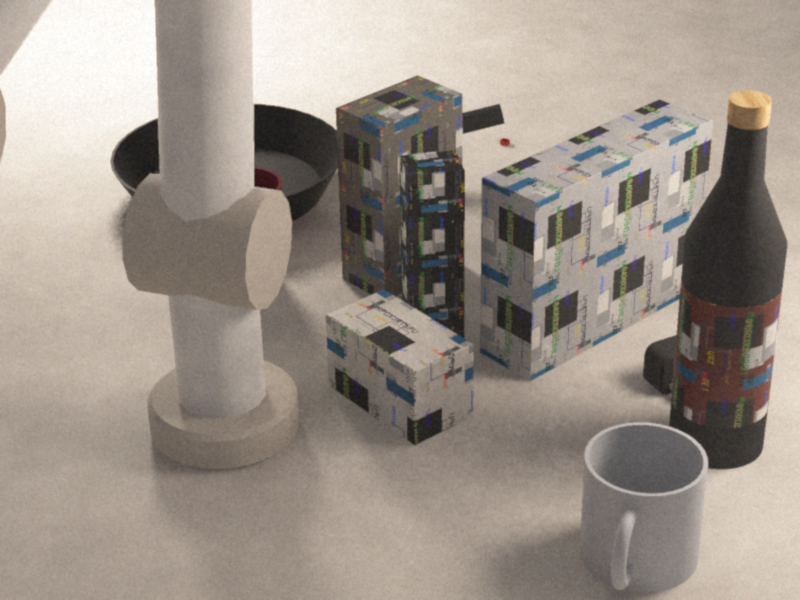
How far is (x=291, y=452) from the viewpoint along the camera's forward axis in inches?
52.56

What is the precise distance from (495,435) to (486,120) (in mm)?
467

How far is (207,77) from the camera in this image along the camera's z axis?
3.888 feet

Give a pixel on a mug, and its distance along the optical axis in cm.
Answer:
[637,523], 115.3 cm

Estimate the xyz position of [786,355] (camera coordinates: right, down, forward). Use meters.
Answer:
(0.336, 0.048, 1.444)

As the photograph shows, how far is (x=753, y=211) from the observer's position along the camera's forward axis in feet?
3.952

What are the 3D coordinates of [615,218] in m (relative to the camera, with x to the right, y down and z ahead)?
(0.183, -0.069, 1.408)

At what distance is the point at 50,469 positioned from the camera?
1.321m

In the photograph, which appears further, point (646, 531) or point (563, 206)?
point (563, 206)

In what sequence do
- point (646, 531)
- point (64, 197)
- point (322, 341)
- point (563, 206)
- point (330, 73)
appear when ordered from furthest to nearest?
point (330, 73), point (64, 197), point (322, 341), point (563, 206), point (646, 531)

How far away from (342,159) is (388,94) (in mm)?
72

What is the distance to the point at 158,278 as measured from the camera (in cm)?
125.1

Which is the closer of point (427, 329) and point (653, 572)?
point (653, 572)

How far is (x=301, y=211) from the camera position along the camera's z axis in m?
1.663

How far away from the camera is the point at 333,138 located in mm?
1737

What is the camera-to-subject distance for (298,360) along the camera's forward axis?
1450 mm

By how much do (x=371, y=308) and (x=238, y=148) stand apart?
0.225 metres

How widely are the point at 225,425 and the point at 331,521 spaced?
0.120m
